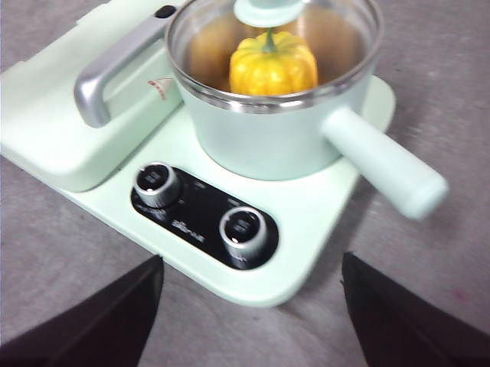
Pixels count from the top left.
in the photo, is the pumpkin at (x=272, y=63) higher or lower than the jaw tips In the photo, the pumpkin at (x=272, y=63) appears higher than the jaw tips.
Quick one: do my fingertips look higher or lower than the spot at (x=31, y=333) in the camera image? The fingertips are higher in the camera image.
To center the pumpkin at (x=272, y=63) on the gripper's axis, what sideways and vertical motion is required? To center the pumpkin at (x=272, y=63) on the tool axis, the gripper moves 1.8 cm right and 6.1 cm up.
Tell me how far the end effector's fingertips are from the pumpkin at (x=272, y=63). The gap from the gripper tips to the pumpkin at (x=272, y=63) is around 21.3 cm.
